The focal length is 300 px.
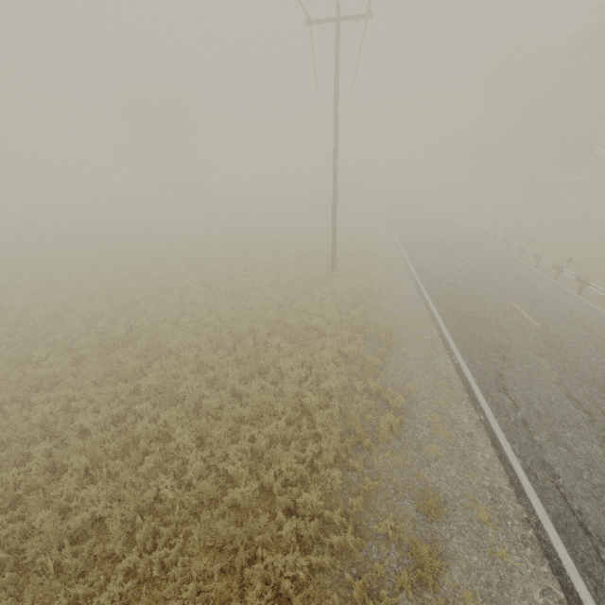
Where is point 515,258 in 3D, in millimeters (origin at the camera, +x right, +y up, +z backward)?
(14215, 2931, -20172)

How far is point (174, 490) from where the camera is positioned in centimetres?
674

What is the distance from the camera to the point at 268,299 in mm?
15109

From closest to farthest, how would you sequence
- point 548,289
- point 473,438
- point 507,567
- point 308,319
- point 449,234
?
point 507,567
point 473,438
point 308,319
point 548,289
point 449,234

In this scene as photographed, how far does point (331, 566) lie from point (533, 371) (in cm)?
837

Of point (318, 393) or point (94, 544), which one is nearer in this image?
point (94, 544)

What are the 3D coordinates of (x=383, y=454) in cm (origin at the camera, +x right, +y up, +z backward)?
(182, -342, -682)

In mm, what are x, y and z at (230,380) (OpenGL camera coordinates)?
(-2262, -2439, -9461)

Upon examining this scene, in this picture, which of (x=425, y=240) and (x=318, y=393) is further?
(x=425, y=240)

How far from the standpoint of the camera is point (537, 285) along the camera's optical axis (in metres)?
15.9

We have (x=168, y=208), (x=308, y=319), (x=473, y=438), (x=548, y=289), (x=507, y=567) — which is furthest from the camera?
(x=168, y=208)

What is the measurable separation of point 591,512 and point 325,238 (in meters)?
22.2

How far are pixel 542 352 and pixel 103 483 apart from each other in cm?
1340

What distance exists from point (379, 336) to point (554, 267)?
1239 centimetres

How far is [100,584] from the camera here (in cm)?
514

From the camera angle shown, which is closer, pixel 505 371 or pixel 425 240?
pixel 505 371

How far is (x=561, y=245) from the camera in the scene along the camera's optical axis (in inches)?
891

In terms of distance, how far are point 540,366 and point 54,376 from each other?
15632 millimetres

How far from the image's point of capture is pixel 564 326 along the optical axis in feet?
39.3

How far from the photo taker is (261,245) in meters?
23.3

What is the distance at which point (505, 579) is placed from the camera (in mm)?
5098
